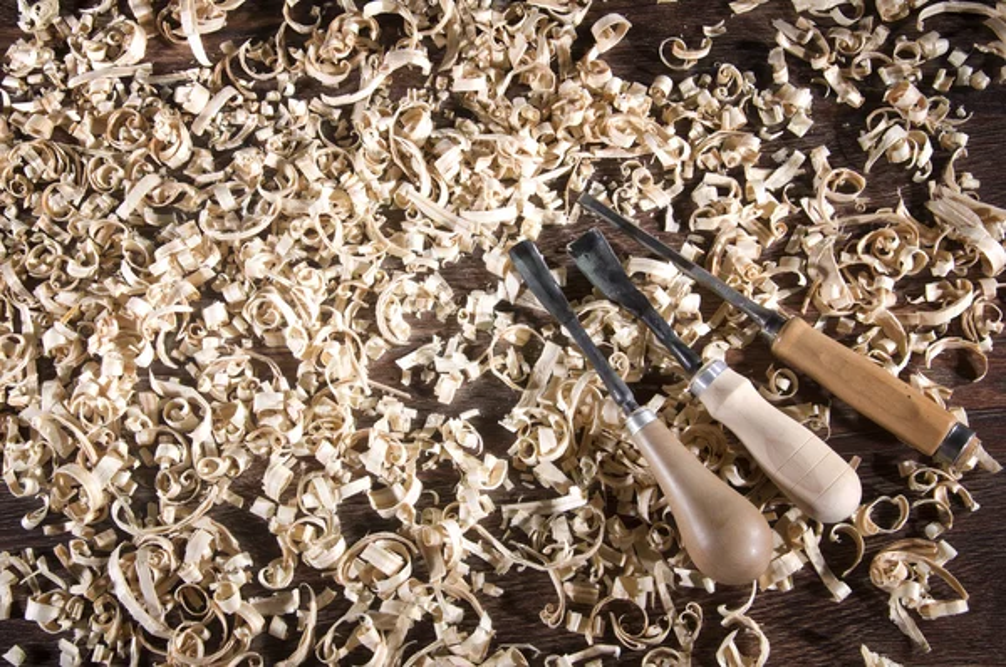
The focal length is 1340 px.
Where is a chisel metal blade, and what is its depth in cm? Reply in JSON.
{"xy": [689, 268], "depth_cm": 80.8}
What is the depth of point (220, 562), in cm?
79.3
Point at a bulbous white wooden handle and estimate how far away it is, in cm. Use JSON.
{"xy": [705, 508], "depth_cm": 73.2}
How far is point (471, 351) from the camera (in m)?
0.82
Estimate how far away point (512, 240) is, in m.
0.83
